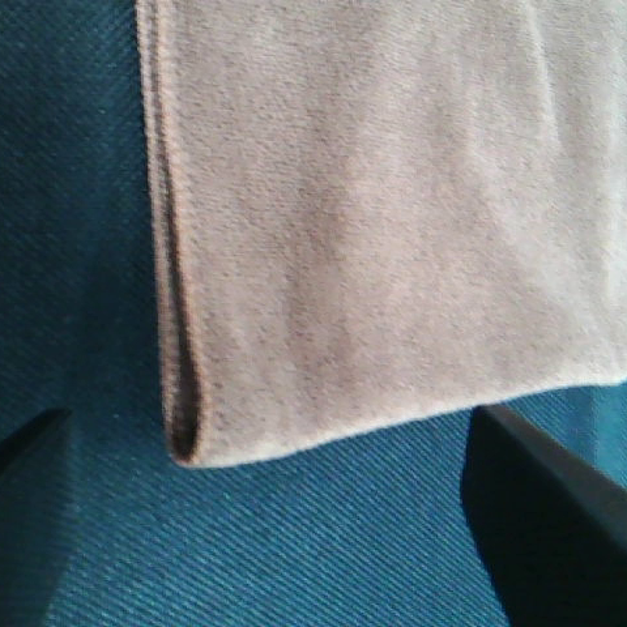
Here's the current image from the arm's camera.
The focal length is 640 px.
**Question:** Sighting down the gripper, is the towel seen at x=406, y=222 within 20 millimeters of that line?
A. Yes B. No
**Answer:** B

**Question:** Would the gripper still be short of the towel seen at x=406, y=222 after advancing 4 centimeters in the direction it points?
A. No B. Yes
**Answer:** B

